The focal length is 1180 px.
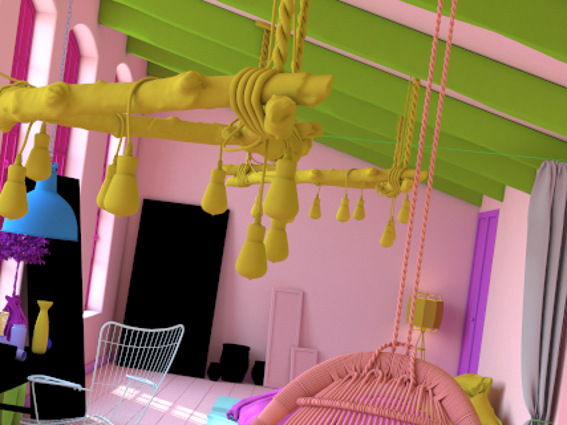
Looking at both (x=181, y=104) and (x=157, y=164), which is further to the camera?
(x=157, y=164)

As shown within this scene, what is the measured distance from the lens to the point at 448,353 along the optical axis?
606 inches

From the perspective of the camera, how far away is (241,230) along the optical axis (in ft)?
50.8

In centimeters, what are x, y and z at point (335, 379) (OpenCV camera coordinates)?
(14, 46, 330)

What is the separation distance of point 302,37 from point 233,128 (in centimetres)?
94

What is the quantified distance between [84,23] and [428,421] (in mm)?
8831

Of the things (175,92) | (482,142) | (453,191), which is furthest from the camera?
(453,191)

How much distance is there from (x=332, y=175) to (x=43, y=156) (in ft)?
15.9

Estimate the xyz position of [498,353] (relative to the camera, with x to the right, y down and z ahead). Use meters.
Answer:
(2.19, 1.46, 12.46)

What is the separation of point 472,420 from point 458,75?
4.90 m

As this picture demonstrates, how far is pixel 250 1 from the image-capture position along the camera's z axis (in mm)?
7809

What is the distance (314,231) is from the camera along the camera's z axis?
15.5m

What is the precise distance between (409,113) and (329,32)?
52.3 inches

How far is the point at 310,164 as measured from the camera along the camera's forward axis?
15500mm

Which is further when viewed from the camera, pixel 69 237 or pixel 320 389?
pixel 69 237

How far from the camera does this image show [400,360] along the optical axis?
10.9 ft

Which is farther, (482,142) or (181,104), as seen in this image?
(482,142)

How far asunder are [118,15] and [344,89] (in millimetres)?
3167

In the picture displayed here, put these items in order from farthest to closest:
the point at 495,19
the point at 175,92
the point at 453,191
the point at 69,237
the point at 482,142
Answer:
the point at 453,191
the point at 482,142
the point at 69,237
the point at 495,19
the point at 175,92

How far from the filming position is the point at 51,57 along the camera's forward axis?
10.2 meters

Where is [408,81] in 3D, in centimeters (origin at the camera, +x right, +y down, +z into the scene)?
(100, -107, 980)

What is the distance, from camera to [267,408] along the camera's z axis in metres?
3.27

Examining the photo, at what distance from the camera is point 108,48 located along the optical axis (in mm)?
12642
